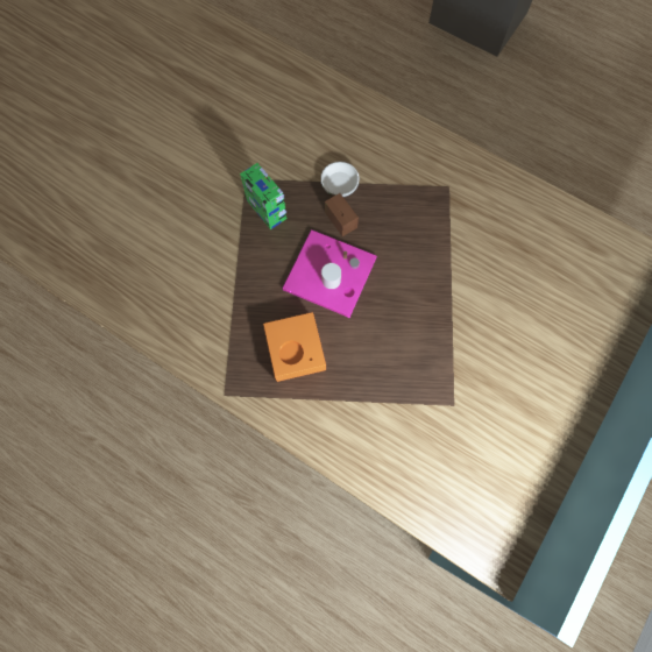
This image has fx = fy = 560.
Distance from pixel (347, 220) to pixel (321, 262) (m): 0.090
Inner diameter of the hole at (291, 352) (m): 0.042
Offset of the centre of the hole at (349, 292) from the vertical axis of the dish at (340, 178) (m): 0.231
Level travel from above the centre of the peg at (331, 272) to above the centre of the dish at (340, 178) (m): 0.208
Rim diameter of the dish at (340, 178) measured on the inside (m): 0.069
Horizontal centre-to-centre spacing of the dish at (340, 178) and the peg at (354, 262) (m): 0.178
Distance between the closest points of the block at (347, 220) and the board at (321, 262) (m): 0.015
